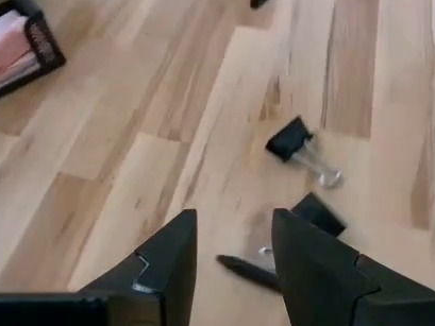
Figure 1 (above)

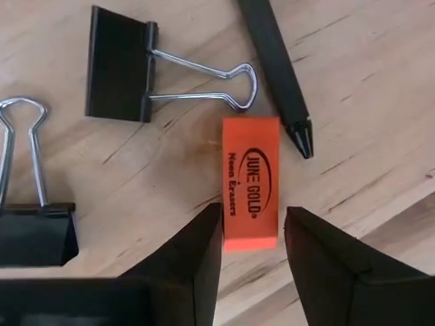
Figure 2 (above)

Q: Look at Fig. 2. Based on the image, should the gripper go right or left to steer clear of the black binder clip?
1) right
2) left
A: 1
